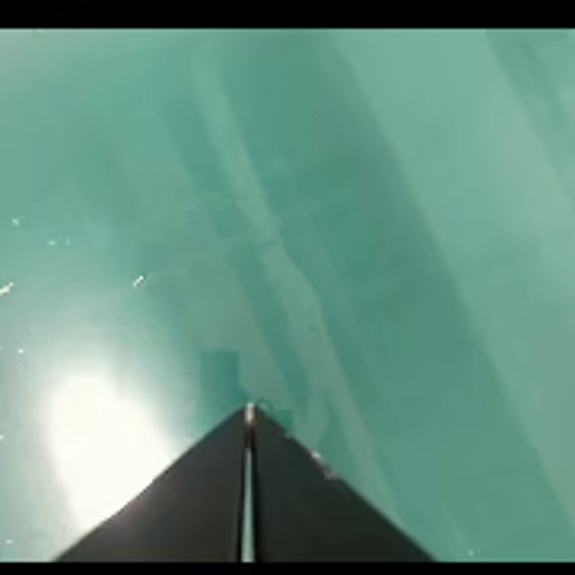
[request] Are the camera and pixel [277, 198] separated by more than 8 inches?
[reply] yes
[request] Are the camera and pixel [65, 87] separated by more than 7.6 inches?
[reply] yes
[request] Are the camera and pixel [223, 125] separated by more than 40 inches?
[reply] no
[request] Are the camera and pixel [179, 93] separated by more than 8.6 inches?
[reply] yes
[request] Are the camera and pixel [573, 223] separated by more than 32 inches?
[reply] no
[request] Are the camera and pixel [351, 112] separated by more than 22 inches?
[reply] no
